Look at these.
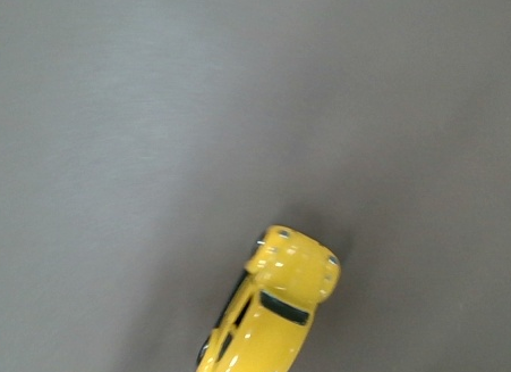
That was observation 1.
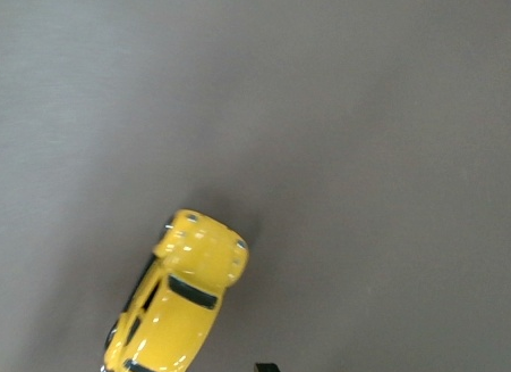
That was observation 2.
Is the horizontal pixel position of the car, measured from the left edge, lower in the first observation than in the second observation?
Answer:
no
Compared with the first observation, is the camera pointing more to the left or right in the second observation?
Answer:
right
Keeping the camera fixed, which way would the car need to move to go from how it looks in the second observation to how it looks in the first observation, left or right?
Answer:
right
